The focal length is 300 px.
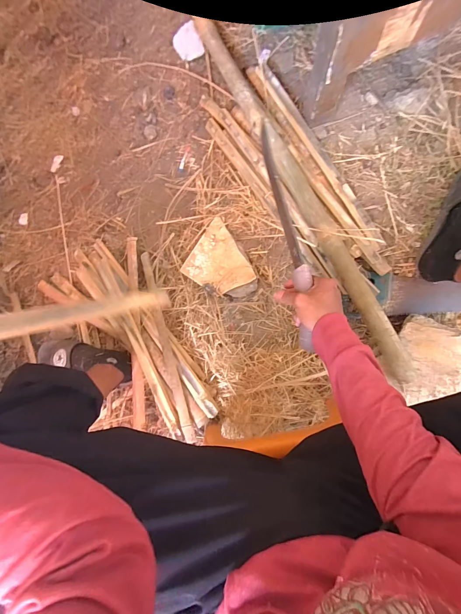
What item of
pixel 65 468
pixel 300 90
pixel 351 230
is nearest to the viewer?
pixel 65 468

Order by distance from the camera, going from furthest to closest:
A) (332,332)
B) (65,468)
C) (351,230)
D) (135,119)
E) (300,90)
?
(135,119) → (300,90) → (351,230) → (332,332) → (65,468)

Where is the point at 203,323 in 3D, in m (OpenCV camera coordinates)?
(-0.064, 0.039, 0.693)

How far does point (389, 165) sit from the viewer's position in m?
0.634

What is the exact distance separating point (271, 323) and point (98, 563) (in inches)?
20.82

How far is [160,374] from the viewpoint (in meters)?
0.654

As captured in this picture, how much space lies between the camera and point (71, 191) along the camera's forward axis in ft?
2.571

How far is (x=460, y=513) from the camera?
245 mm

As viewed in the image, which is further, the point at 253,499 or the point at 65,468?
the point at 253,499

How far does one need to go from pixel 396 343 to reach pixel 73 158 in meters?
0.893

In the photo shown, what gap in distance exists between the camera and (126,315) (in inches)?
26.16

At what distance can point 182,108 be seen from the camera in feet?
2.441

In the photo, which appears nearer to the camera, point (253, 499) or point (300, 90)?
point (253, 499)

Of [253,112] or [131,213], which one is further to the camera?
[131,213]

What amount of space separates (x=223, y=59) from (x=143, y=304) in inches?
23.77

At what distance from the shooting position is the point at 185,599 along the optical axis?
31.1cm

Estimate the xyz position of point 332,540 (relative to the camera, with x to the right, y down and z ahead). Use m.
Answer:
(0.096, 0.220, 0.279)

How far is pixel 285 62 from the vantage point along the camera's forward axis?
2.335 feet

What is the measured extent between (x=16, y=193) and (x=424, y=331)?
1.063 metres

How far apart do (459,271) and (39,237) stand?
94.7 cm

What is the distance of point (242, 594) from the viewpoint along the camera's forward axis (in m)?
0.270

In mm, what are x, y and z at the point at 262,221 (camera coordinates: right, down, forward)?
(72, -195, 678)

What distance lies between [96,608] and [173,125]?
33.77 inches
